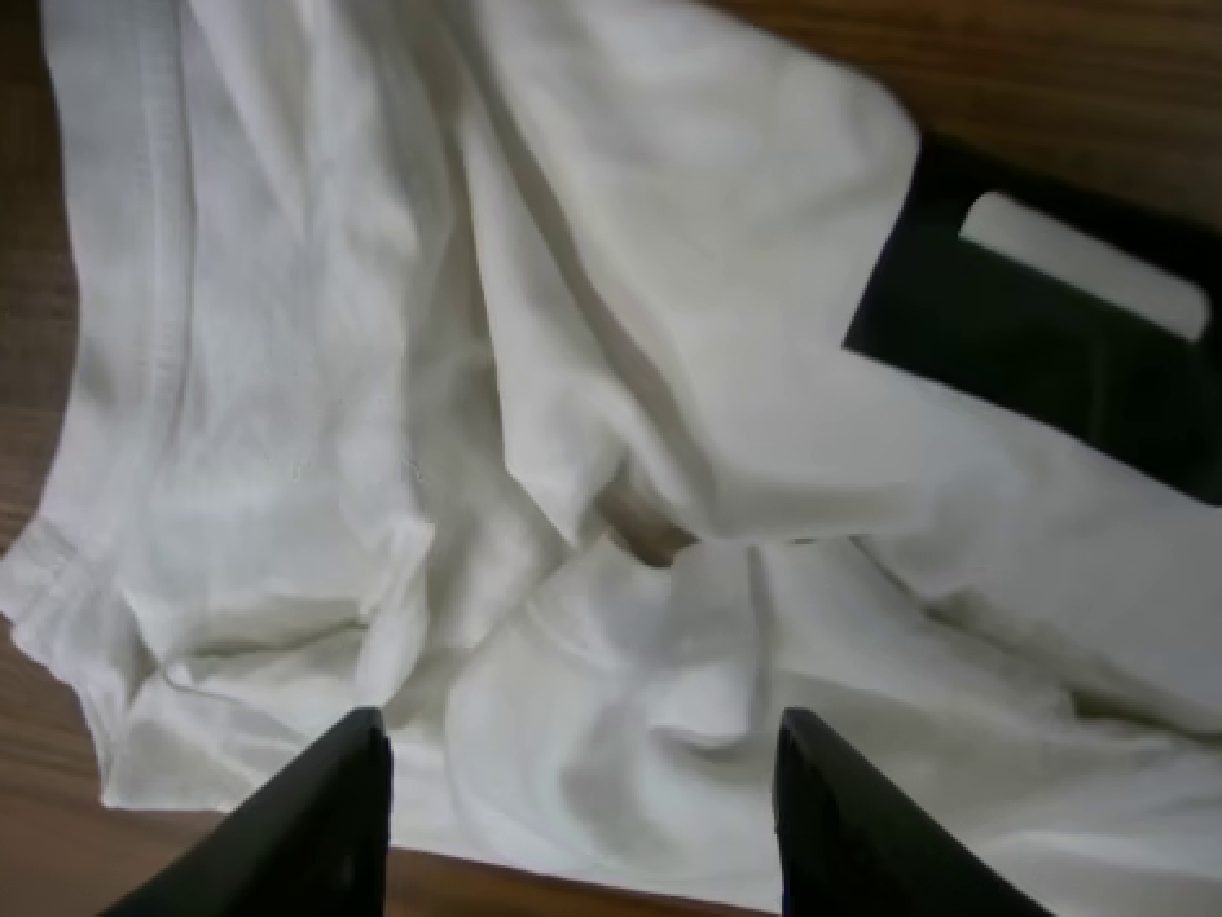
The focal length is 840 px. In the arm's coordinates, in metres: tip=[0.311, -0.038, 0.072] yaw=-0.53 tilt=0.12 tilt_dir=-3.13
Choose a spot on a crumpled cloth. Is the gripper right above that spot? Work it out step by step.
Crumpled cloth: at (537, 452)
Spot straight below the gripper: (630, 419)
Offset right in the image ≈ -0.019 m
Offset up in the image ≈ -0.008 m
Image right, in the arm's axes = (cos(yaw), sin(yaw)) = (cos(-0.53), sin(-0.53)) = (0.863, -0.506)
Image up, in the arm's axes = (-sin(yaw), cos(yaw)) = (0.506, 0.863)
Move = offset right × image right + offset up × image up = -0.019 × (0.863, -0.506) + (-0.008) × (0.506, 0.863) = (-0.020, 0.003) m
Goal = tip + move = (0.311, -0.038) + (-0.020, 0.003) = (0.291, -0.035) m
Distance to move = √((-0.020)² + 0.003²) = 0.02022 m
Lined up (within 0.02 m)? 0.02022 ≥ 0.02, so no
